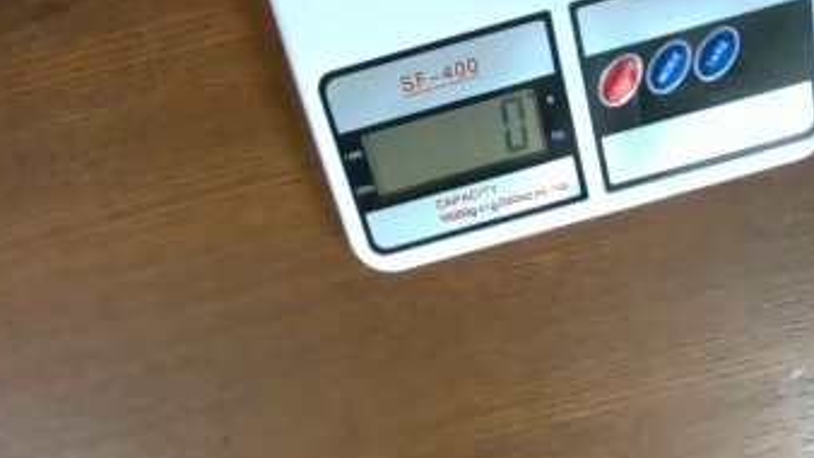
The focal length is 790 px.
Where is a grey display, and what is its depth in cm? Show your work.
Position in the image: (482, 133)
Edge pixels: (368, 166), (538, 119)
Apparent size = √((538 - 368)² + (166 - 119)²) = 176 px
Physical size ≈ 5.2 cm
Distance = focal length · physical size / apparent size = 790 · 5.2 / 176 = 23.3 cm
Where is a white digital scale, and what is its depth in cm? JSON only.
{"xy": [557, 37], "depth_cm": 22.1}
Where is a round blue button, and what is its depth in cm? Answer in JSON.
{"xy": [670, 61], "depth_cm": 22.6}
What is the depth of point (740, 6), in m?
0.222
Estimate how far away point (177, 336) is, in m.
0.260
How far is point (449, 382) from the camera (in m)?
0.269
